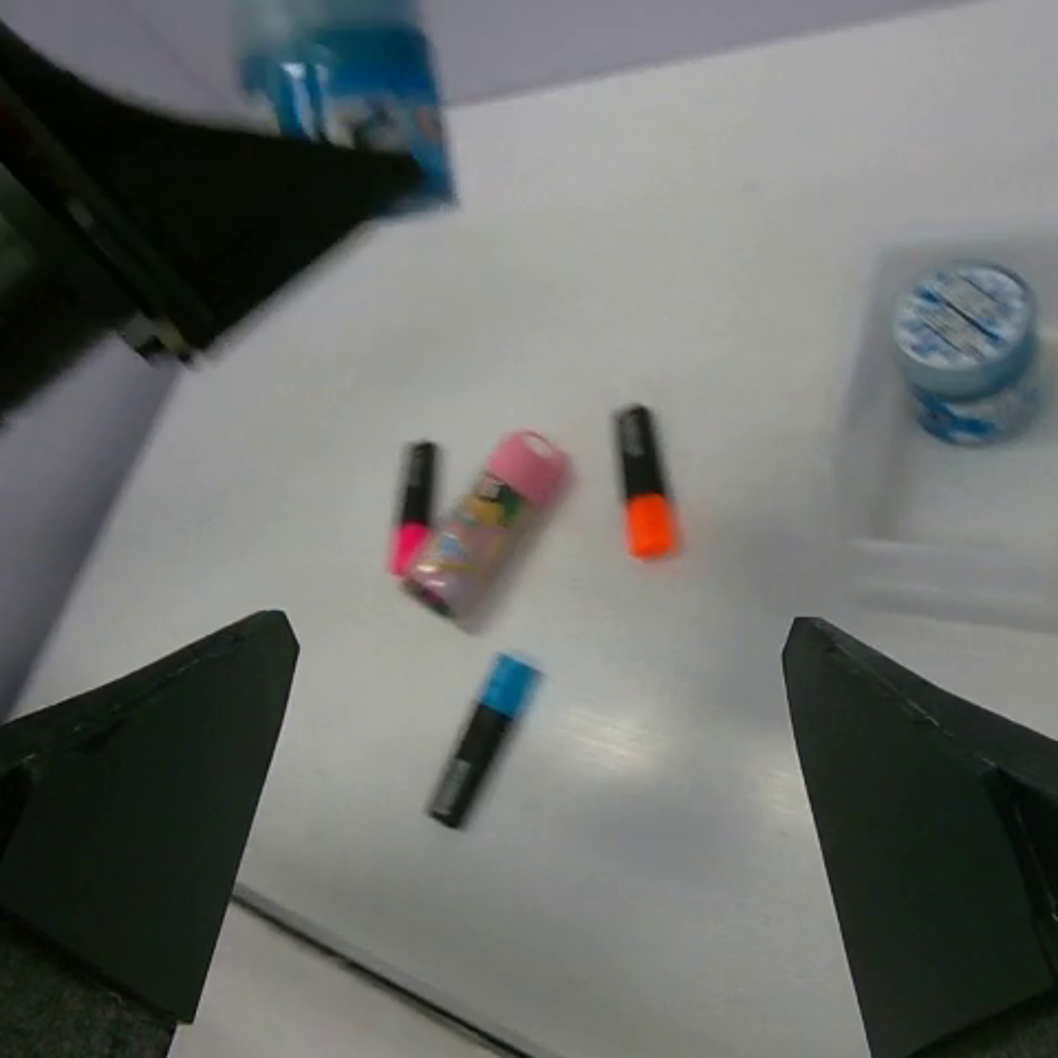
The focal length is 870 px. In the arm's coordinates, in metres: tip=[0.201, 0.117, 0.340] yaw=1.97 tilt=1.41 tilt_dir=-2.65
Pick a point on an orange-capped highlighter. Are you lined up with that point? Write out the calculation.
Orange-capped highlighter: pixel (644, 479)
Going straight down, the gripper lands at: (909, 866)
Gap right in the picture ~ -0.111 m
Gap up in the picture ~ 0.225 m
Picture right, in the arm's axes = (cos(yaw), sin(yaw)) = (cos(1.97), sin(1.97)) = (-0.389, 0.921)
Picture up, in the arm's axes = (-sin(yaw), cos(yaw)) = (-0.921, -0.389)
Move = gap right * picture right + gap up * picture up = -0.111 * (-0.389, 0.921) + 0.225 * (-0.921, -0.389) = (-0.164, -0.190) m
Goal = tip + move = (0.201, 0.117) + (-0.164, -0.190) = (0.037, -0.073) m
Distance to move = sqrt((-0.164)**2 + (-0.190)**2) = 0.251 m
Lined up (within 0.02 m)? 0.251 >= 0.02, so no
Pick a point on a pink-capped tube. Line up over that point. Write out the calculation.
Pink-capped tube: pixel (521, 479)
Going straight down, the gripper lands at: (909, 866)
Gap right in the picture ~ -0.187 m
Gap up in the picture ~ 0.236 m
Picture right, in the arm's axes = (cos(yaw), sin(yaw)) = (cos(1.97), sin(1.97)) = (-0.389, 0.921)
Picture up, in the arm's axes = (-sin(yaw), cos(yaw)) = (-0.921, -0.389)
Move = gap right * picture right + gap up * picture up = -0.187 * (-0.389, 0.921) + 0.236 * (-0.921, -0.389) = (-0.145, -0.264) m
Goal = tip + move = (0.201, 0.117) + (-0.145, -0.264) = (0.056, -0.147) m
Distance to move = sqrt((-0.145)**2 + (-0.264)**2) = 0.301 m
Lined up already (within 0.02 m)? 0.301 >= 0.02, so no
